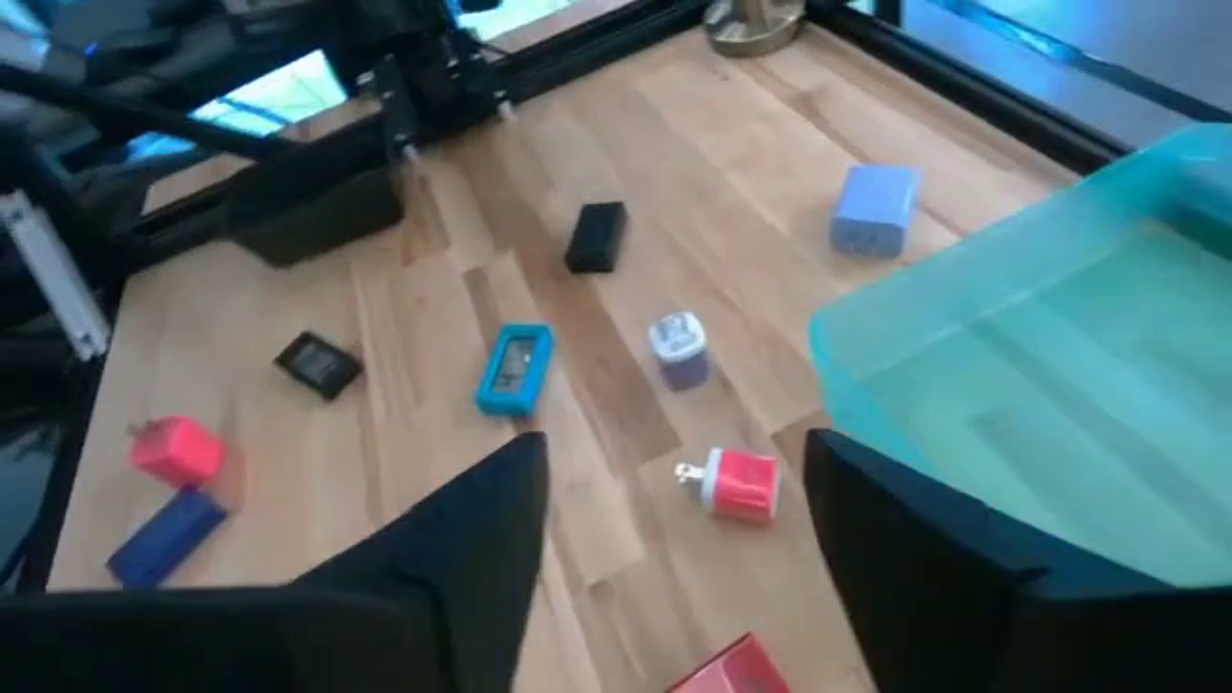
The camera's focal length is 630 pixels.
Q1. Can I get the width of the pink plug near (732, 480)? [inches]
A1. Around 1.4 inches across.

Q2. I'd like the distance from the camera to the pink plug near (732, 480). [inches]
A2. Roughly 12.1 inches.

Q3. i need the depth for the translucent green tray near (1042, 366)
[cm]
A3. Close to 33.7 centimeters.

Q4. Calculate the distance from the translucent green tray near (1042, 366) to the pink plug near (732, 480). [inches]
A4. About 7.3 inches.

